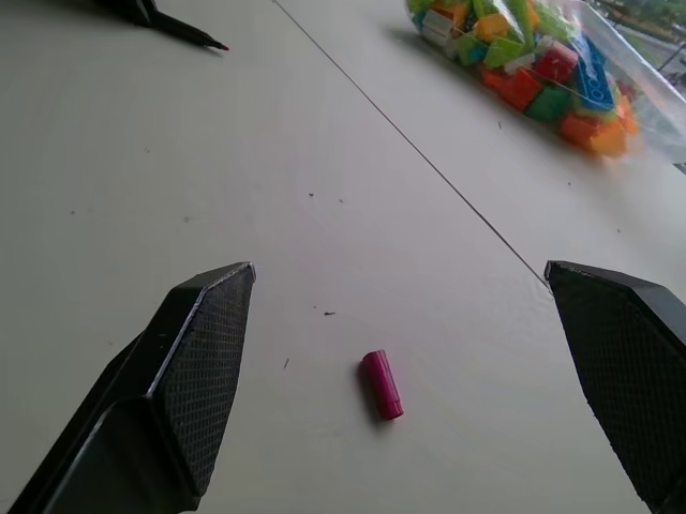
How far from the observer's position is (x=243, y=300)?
98 mm

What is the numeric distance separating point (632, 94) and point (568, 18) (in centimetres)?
11.9

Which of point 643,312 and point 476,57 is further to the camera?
point 476,57

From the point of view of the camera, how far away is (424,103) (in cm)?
44.1

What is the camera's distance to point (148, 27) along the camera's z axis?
0.350 metres

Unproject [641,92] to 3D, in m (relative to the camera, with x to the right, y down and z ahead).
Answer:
(0.357, -0.193, 0.491)

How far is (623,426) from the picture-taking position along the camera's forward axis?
0.074 metres

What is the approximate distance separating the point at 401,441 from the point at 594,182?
0.418 m

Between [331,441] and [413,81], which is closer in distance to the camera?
[331,441]

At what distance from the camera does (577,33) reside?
0.489 metres

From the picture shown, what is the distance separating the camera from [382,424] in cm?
20.1

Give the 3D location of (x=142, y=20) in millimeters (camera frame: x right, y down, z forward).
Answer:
(-161, -195, 344)

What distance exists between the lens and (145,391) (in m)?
0.057

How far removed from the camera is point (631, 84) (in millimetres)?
493

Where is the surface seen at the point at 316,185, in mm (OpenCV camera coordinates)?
(-15, -50, 299)

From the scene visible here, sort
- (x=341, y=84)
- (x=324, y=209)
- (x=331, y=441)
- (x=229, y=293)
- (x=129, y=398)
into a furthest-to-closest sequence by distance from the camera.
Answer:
(x=341, y=84) > (x=324, y=209) > (x=331, y=441) > (x=229, y=293) > (x=129, y=398)

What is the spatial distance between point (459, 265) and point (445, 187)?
84mm

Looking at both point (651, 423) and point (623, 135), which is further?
point (623, 135)

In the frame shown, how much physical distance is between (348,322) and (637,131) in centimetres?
50.0

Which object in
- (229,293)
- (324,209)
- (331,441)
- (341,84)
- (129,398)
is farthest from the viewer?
(341,84)

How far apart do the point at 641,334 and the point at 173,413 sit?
7.5cm

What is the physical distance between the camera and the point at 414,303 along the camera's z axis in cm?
26.1

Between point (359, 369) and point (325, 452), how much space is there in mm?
46
